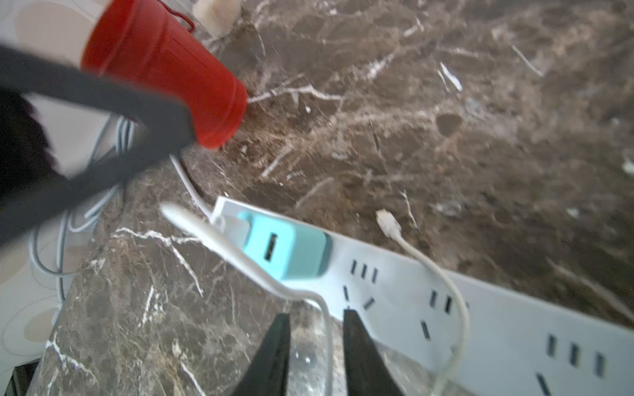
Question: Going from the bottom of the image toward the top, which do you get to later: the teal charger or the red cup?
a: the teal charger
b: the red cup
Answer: b

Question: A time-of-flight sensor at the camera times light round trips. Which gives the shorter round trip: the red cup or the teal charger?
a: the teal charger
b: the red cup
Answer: a

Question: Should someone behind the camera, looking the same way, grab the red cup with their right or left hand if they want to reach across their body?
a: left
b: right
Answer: b

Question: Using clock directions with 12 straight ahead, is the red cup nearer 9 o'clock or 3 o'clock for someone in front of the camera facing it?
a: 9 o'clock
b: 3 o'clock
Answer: b

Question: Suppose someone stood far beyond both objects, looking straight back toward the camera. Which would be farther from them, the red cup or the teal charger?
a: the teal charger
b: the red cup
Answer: a

